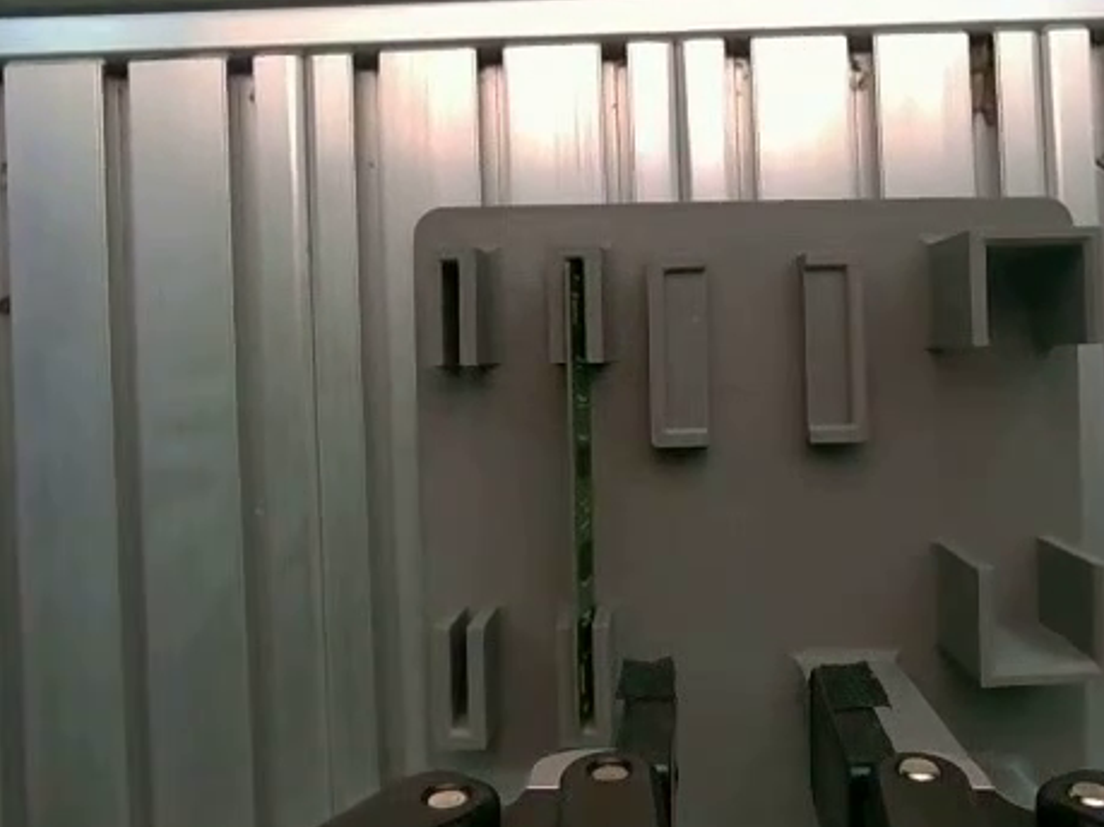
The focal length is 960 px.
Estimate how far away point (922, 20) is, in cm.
30.7
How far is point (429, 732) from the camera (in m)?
0.298
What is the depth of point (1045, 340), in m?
0.293
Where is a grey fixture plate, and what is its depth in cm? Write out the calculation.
Location: (835, 443)
Edges: (427, 556), (1076, 543)
Span in the image = √((1076 - 427)² + (556 - 543)²) = 649 px
Physical span ≈ 20.2 cm
Distance from the camera = focal length · physical span / span in the image = 960 · 20.2 / 649 = 29.9 cm
